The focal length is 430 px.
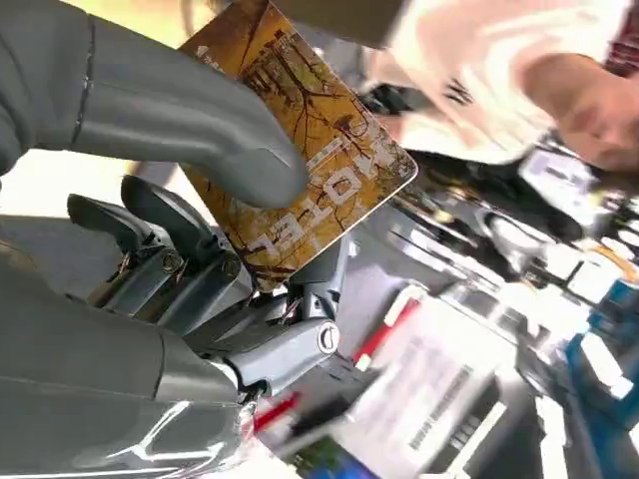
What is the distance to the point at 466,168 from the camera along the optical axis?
2.081m

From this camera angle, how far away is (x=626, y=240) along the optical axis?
1.811 m

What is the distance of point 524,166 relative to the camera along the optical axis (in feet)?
6.259

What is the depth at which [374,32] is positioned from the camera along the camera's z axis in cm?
30.0

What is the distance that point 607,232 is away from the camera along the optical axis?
1.833 m

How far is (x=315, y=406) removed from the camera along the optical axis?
1.400m

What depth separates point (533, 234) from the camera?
1842 mm

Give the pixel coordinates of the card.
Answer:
(319, 150)

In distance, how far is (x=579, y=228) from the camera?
1799mm
